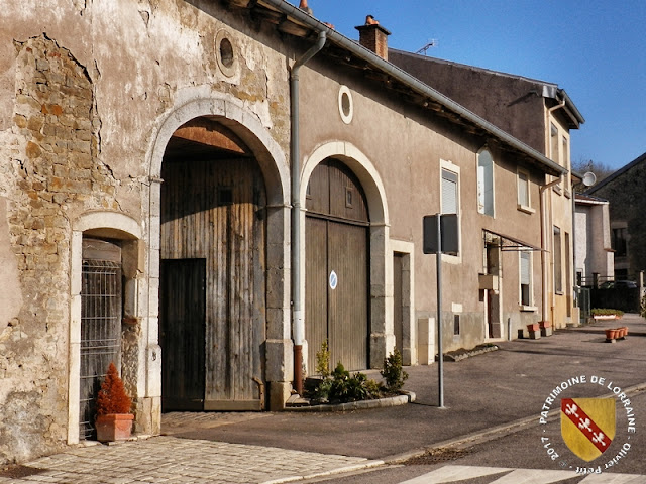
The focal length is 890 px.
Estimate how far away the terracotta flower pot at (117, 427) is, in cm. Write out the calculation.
Edges: (95, 426), (132, 426)
Actual size: about 36.2 cm
Size in pixels = 132 - 95 = 37 px
Depth = focal length * actual size / size in pixels = 890 * 36.2 / 37 = 870.8 cm
